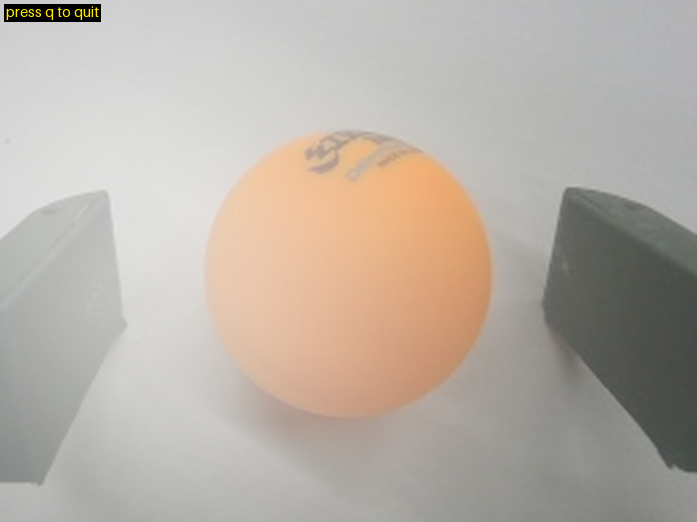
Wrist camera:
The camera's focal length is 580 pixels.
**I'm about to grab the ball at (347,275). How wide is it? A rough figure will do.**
4 cm.

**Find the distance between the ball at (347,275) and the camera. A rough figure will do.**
7 cm.

